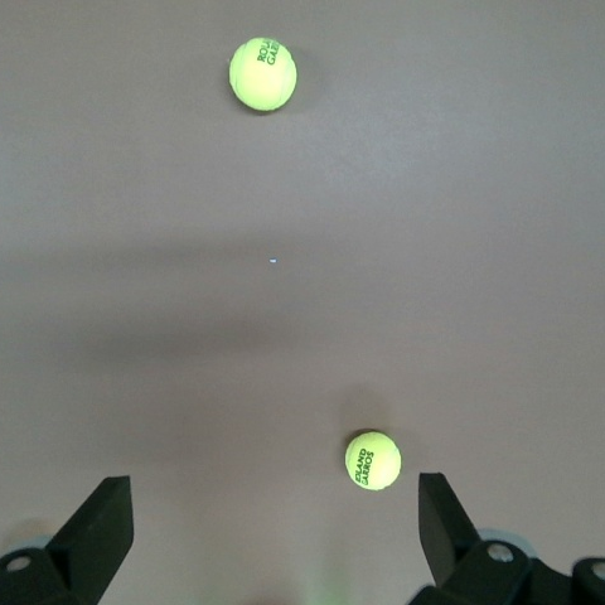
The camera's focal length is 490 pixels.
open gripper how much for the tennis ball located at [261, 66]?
~6.6 cm

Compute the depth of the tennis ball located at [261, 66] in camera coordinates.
~47.5 cm

